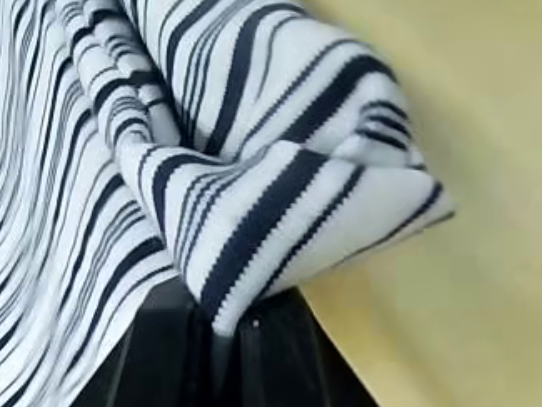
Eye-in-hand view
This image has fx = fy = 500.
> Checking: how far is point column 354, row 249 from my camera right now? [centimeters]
7.7
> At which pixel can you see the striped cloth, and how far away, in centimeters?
column 254, row 185, 7.6 centimeters
